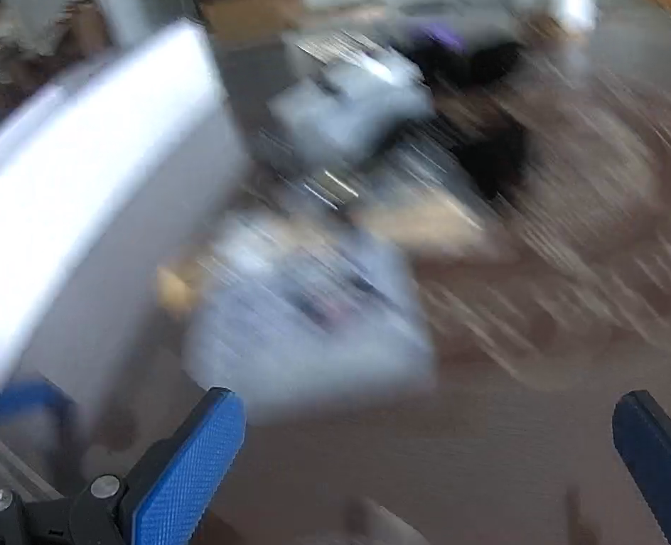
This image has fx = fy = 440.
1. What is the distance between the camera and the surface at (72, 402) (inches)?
Roughly 9.1 inches from the viewpoint.
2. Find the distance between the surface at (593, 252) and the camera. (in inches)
Roughly 7.7 inches from the viewpoint.
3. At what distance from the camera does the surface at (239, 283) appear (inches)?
About 8.0 inches.
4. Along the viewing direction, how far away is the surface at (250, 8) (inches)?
Estimated at 100.6 inches.
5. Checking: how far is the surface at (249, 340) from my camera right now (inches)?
It's 7.0 inches away.
